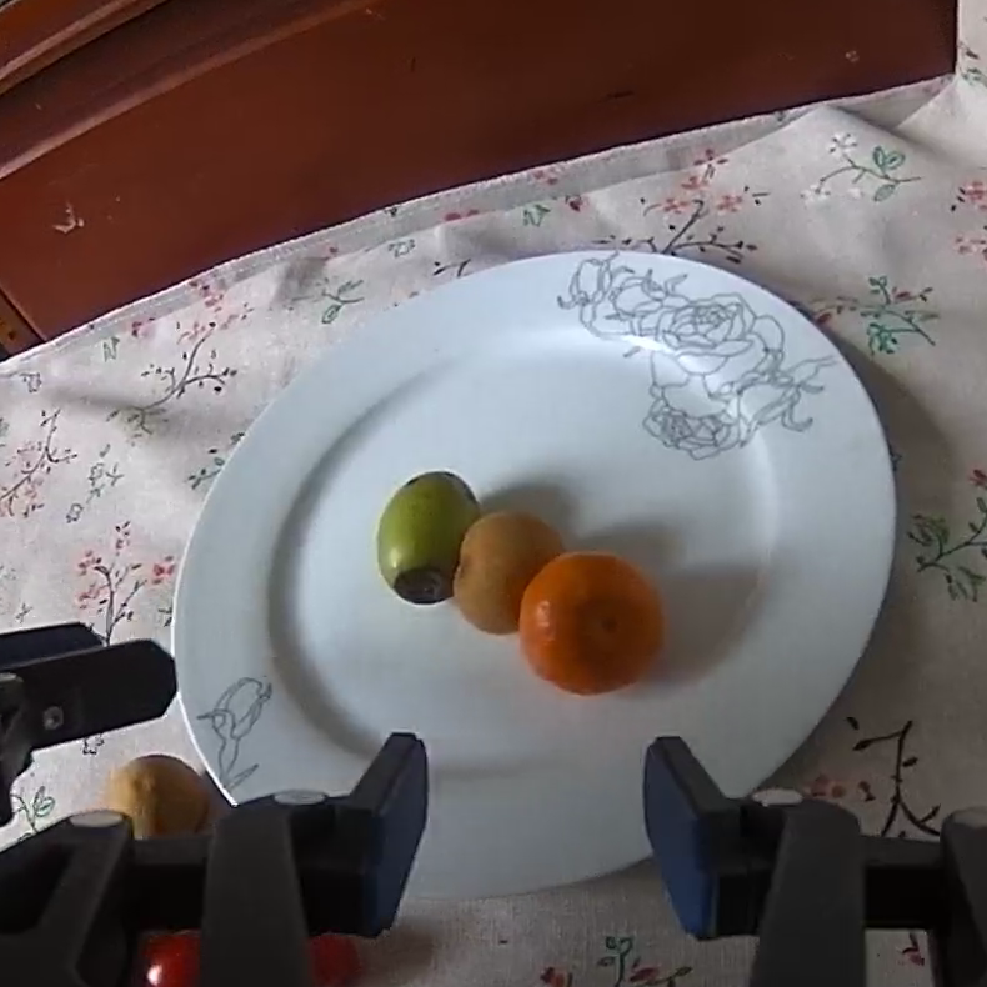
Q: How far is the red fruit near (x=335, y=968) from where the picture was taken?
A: 19.3 cm
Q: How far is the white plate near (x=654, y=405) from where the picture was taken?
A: 26.5 cm
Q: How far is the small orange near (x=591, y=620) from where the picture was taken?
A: 20.1 cm
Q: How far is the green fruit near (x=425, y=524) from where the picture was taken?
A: 23.7 cm
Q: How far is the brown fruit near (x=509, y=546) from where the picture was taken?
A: 22.1 cm
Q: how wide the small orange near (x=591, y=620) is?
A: 3.2 cm
